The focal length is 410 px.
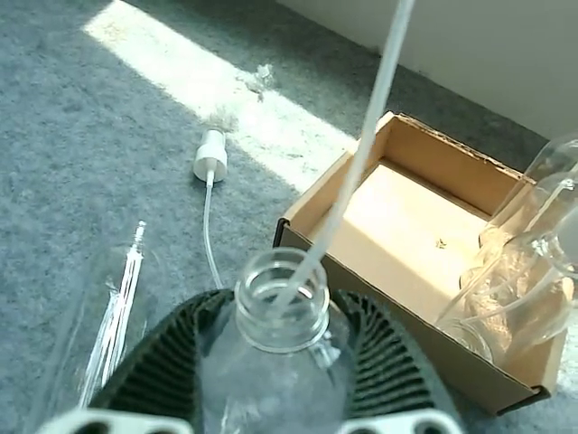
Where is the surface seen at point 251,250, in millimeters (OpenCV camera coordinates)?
(-30, 21, 256)

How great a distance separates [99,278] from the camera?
0.741ft

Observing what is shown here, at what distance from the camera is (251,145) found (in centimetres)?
32.6

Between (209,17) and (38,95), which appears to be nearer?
(38,95)

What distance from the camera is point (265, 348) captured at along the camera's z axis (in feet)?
0.364

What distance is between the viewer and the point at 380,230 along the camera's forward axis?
0.934 ft

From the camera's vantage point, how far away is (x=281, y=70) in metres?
0.410

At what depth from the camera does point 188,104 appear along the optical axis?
346 millimetres

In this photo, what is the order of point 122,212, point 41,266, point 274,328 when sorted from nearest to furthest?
point 274,328, point 41,266, point 122,212

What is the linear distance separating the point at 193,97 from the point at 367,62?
205 millimetres

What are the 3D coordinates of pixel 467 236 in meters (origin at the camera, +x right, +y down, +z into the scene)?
(0.122, 0.014, 0.296)

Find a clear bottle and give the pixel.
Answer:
(278, 319)

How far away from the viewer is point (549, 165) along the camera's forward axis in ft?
0.798

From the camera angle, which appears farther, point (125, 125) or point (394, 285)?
point (125, 125)

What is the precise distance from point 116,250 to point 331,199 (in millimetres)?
141

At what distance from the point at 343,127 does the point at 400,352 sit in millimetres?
293

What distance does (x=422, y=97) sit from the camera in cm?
42.4

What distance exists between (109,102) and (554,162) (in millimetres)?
322
